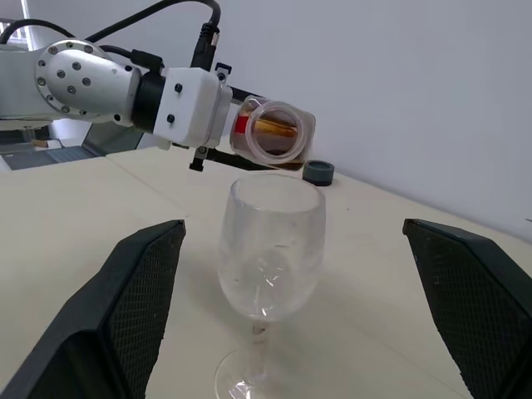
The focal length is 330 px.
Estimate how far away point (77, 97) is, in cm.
23.4
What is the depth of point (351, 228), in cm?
51.0
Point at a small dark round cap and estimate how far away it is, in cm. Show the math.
Location: (318, 172)
Edge pixels: (302, 173), (333, 173)
Apparent size = 333 − 302 = 31 px
Actual size ≈ 6.1 cm
Depth = focal length × actual size / apparent size = 330 × 6.1 / 31 = 64.9 cm
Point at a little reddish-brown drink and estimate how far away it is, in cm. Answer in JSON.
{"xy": [274, 128], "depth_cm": 21.1}
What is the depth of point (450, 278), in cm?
7.9
